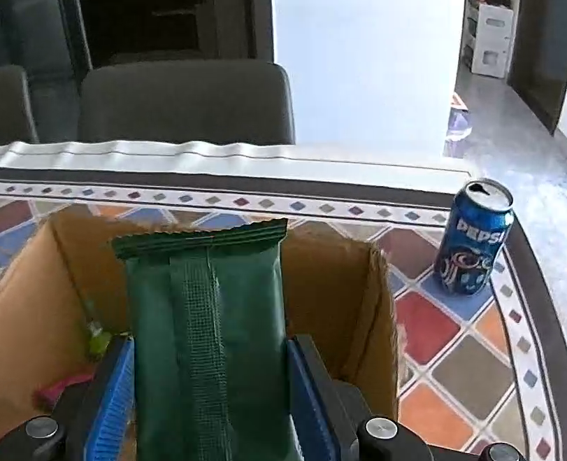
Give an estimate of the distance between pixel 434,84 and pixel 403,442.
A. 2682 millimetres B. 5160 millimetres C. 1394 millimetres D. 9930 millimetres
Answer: C
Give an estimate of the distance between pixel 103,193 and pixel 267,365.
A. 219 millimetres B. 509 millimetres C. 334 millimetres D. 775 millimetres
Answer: B
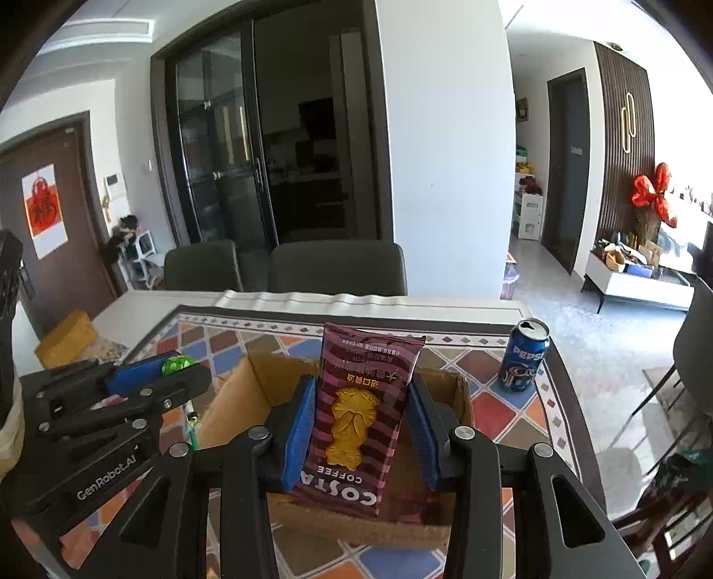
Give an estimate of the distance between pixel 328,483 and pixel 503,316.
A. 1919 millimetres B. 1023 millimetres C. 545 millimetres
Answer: C
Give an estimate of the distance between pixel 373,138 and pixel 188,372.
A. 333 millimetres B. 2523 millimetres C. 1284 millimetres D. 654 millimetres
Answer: C
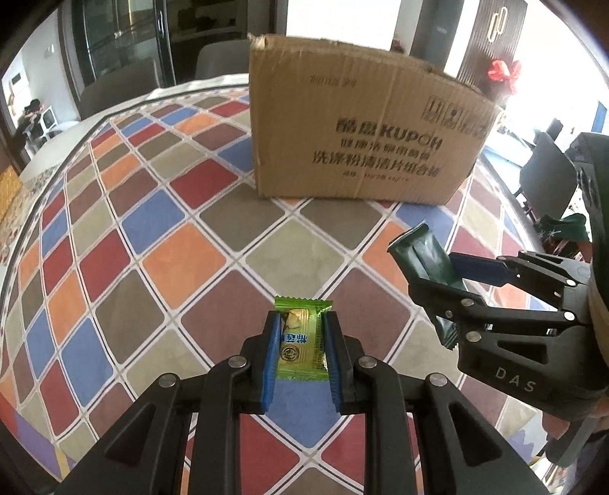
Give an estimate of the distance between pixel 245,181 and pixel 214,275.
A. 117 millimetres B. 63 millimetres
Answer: A
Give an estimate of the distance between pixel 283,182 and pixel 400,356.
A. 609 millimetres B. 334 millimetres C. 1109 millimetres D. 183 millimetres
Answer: D
